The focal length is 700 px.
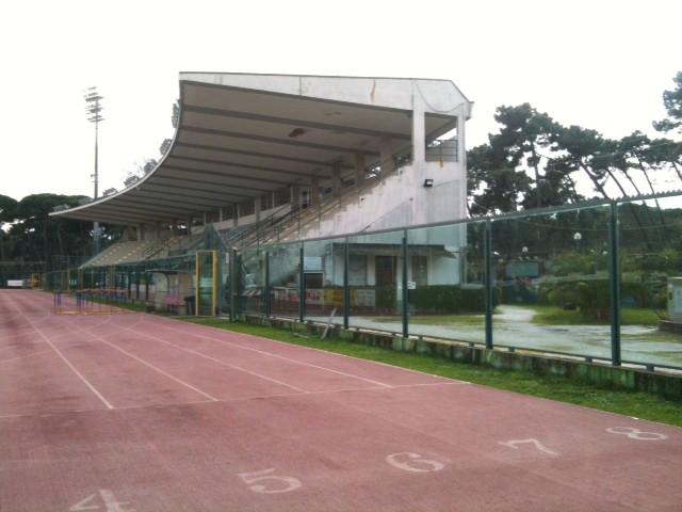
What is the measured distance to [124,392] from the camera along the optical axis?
10.9m

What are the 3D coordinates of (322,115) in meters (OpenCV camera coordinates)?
(-0.90, -6.79, 33.81)

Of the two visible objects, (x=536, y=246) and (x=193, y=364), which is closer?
(x=536, y=246)

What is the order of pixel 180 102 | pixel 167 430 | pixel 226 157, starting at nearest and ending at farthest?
pixel 167 430, pixel 180 102, pixel 226 157

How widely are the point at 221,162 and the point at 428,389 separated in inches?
1377

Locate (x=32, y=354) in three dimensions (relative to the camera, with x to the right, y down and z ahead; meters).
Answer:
(-7.36, 2.35, 16.66)

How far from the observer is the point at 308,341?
18.5 m

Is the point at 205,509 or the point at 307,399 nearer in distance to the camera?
the point at 205,509

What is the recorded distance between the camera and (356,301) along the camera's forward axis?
726 inches

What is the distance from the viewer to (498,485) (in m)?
5.94

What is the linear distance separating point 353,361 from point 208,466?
26.5ft

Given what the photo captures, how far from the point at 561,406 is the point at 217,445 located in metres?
4.72

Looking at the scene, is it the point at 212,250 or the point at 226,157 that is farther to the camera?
the point at 226,157

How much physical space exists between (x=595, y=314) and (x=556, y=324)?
2.89 ft

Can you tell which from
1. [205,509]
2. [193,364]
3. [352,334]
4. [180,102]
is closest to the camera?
[205,509]

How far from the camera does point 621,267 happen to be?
10703 millimetres

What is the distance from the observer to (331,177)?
46281 mm

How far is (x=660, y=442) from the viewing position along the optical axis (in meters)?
7.41

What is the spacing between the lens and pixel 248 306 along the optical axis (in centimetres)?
2659

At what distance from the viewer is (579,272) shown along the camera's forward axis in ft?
37.5

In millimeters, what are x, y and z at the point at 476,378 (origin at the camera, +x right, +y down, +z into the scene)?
(2349, 2109, 12070)

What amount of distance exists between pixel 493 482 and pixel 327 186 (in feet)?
141

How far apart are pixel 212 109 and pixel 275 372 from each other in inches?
858
